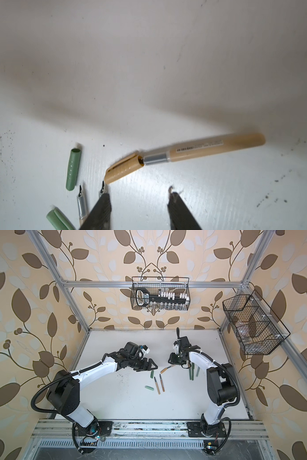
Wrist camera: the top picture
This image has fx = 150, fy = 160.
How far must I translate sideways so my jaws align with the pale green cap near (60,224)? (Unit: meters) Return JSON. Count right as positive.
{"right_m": -0.121}
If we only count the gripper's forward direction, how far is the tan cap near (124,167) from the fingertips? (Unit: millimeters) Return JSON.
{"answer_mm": 69}
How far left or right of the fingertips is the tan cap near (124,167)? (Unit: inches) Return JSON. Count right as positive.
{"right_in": -0.6}
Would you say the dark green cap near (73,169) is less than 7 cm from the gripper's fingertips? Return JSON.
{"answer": false}
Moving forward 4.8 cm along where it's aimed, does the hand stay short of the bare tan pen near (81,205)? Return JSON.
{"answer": true}
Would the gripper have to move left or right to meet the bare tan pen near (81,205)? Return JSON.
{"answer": "left"}
